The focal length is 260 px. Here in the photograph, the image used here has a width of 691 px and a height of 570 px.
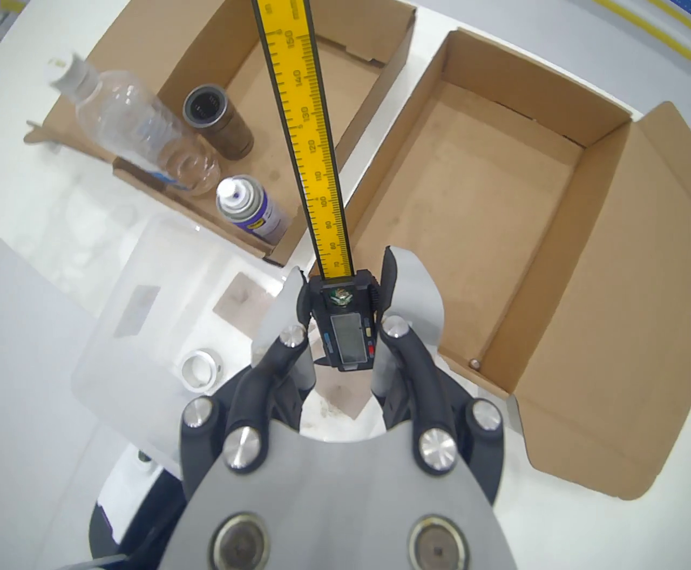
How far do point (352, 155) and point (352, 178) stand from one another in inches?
1.17

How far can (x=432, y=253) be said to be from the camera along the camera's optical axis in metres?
0.303

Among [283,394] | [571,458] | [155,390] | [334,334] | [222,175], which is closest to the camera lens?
[283,394]

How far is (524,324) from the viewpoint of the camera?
0.835 ft

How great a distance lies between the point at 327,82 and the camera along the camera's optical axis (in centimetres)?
33.1

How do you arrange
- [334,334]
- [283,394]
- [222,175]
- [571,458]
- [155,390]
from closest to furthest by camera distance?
[283,394] → [334,334] → [571,458] → [155,390] → [222,175]

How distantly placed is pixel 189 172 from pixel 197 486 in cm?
31.3

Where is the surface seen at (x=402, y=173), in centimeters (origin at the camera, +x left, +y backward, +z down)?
(-7.2, -31.4, -12.3)

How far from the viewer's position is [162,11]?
33.1 cm

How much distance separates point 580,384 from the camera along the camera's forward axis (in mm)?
235

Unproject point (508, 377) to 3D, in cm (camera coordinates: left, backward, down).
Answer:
(-15.4, -23.5, 9.6)

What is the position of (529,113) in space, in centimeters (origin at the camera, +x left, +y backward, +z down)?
(-22.6, -30.1, -19.7)

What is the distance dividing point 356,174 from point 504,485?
1.312 feet

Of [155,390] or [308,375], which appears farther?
[155,390]

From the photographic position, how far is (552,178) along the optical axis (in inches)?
11.79

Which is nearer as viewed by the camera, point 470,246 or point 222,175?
point 470,246

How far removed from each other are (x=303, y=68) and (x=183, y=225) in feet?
0.701

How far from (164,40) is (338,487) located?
0.485 meters

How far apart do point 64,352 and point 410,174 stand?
1505 millimetres

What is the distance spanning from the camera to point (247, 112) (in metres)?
0.336

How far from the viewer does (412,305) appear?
9.3cm

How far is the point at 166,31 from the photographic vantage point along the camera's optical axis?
30.9 centimetres

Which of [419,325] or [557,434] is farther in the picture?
[557,434]
